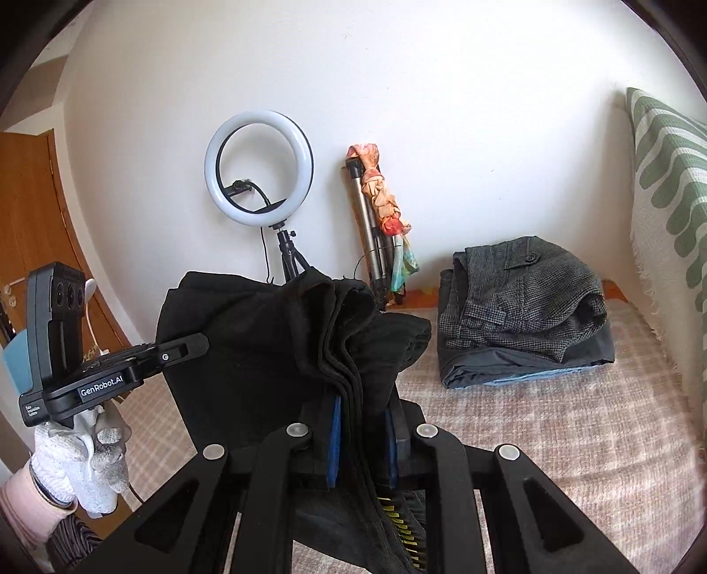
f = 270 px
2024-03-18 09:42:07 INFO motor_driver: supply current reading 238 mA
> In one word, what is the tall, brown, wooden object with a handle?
Door
> Compare the depth of the point at (239, 267) and the checked bed cover near (575, 424); which is closer to the camera?
The checked bed cover near (575, 424).
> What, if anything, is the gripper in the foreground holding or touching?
A piece of black fabric
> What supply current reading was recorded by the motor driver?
The motor driver recorded a supply current of 238 mA.
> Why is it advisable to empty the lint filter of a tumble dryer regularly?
Emptying it regularly maintains good airflow and reduces the risk of fire.
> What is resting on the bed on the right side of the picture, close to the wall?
A stack of folded clothes
